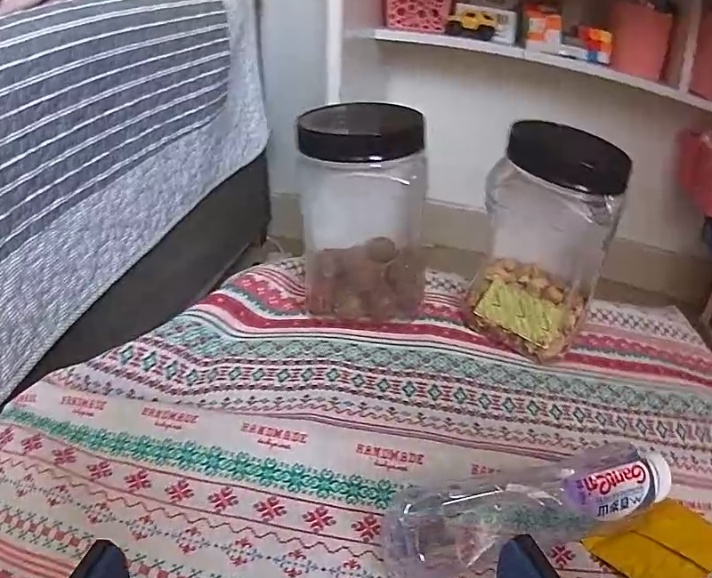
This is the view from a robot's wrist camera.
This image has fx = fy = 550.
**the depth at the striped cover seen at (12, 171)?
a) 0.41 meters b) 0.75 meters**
a) 0.41 meters

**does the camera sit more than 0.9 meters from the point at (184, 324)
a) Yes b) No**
b) No

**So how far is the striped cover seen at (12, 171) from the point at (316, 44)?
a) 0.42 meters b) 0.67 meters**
b) 0.67 meters

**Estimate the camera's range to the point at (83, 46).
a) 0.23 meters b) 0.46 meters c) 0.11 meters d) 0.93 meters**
b) 0.46 meters

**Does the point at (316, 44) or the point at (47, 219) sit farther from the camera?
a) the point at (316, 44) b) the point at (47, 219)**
a) the point at (316, 44)

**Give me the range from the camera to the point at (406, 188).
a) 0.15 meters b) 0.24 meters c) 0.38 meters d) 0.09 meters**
c) 0.38 meters

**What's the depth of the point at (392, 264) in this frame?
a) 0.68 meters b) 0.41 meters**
b) 0.41 meters

